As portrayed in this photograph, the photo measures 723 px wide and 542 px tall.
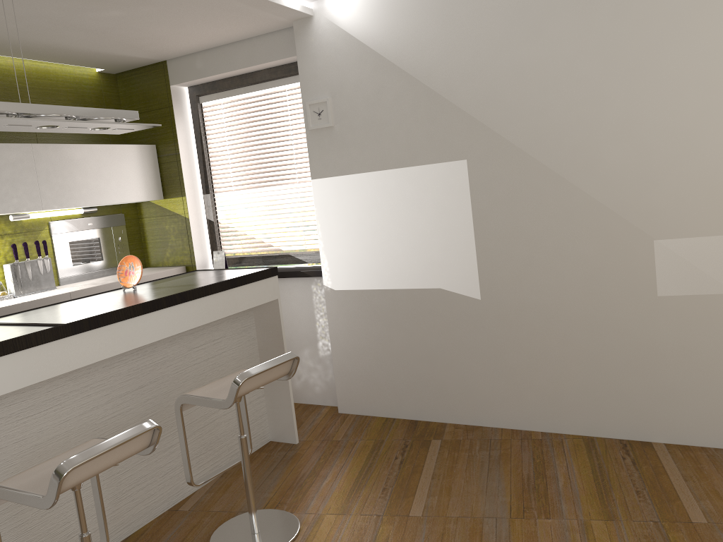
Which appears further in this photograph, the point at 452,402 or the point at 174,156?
the point at 174,156

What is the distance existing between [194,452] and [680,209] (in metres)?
2.88

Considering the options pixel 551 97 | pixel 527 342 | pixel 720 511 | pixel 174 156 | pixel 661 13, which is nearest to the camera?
pixel 720 511

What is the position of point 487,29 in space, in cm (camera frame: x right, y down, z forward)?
(70, -135, 350)

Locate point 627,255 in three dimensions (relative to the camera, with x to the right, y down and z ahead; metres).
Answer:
(1.42, -0.08, 3.35)

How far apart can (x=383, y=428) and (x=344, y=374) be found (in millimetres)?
490

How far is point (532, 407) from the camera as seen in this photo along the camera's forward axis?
374 cm

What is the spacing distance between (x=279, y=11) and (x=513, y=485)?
3.02 meters

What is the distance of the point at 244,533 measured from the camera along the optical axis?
2.94 meters

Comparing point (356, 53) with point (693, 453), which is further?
point (356, 53)

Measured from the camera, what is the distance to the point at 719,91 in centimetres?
303

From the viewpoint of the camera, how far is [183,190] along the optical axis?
16.1ft

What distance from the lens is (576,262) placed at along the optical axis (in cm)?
348

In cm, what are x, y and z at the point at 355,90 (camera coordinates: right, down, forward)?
(-4, -114, 394)

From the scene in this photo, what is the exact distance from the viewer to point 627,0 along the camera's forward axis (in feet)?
10.3

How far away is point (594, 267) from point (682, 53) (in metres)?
1.15

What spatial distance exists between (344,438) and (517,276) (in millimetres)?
1477

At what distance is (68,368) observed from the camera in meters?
2.57

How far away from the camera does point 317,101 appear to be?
4.06 meters

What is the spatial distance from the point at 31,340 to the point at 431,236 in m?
2.29

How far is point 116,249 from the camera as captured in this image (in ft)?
16.3

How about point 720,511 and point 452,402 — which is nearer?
point 720,511

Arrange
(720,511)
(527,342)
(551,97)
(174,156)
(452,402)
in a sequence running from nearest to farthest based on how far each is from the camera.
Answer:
(720,511)
(551,97)
(527,342)
(452,402)
(174,156)
